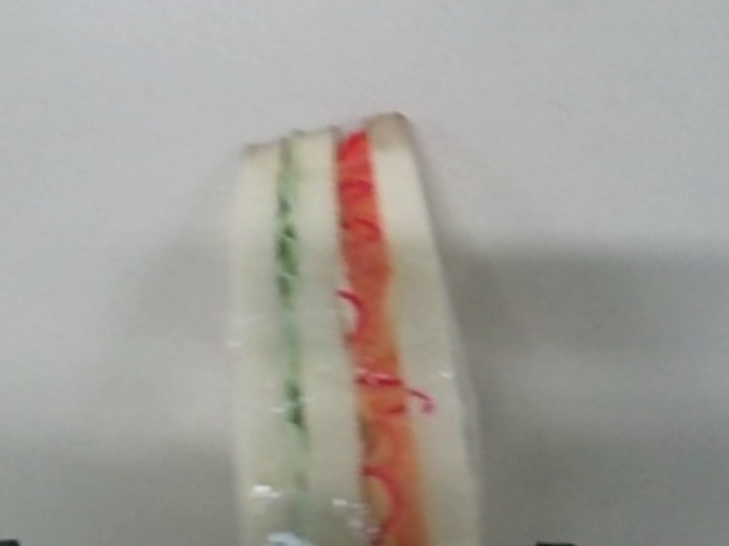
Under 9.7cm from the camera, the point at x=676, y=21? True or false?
False
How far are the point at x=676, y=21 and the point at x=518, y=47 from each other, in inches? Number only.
1.7
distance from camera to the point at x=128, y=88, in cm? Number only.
24.0
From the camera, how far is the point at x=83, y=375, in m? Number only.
0.257
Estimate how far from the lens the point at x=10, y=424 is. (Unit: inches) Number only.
10.3
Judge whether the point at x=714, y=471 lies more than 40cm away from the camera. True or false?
False
